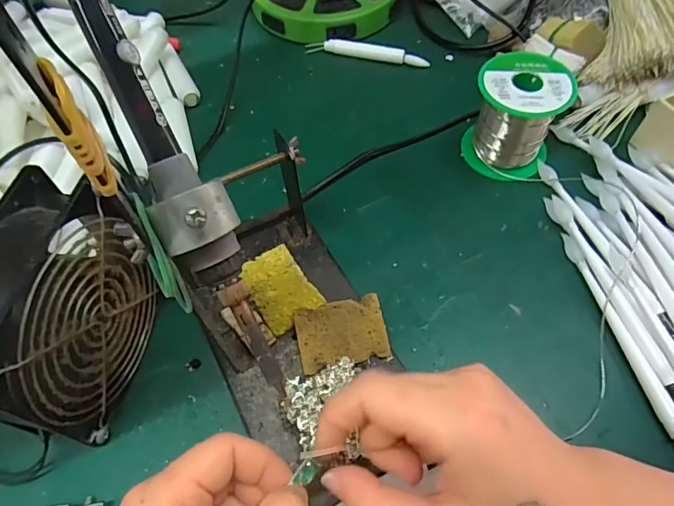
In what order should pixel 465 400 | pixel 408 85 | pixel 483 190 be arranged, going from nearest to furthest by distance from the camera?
pixel 465 400
pixel 483 190
pixel 408 85

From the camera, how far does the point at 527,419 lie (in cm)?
20.4

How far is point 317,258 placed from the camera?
33.6cm

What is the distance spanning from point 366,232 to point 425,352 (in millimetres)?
101

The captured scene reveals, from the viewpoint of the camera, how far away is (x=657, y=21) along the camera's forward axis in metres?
0.374

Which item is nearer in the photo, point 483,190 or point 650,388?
point 650,388

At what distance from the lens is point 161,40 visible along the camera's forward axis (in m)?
0.419

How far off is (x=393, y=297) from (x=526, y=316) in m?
0.090

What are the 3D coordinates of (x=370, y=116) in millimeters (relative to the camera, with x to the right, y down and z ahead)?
(30, -122, 423)

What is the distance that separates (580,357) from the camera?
0.302m

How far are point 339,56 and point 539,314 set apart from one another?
300 millimetres

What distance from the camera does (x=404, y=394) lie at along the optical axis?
0.185 meters

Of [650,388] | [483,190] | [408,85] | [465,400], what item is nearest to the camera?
[465,400]

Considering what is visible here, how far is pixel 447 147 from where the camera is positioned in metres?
0.400

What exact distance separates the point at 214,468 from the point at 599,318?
256mm

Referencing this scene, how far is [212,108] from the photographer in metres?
0.428

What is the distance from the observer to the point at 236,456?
207 mm

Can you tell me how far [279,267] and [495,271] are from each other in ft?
0.505

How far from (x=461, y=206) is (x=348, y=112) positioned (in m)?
0.138

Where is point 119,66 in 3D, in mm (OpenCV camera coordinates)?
(-79, -68, 173)

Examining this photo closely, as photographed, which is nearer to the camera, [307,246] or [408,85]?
[307,246]

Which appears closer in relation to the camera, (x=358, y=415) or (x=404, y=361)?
(x=358, y=415)

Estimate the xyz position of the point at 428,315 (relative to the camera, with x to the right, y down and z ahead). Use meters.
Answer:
(0.062, 0.043, 0.323)
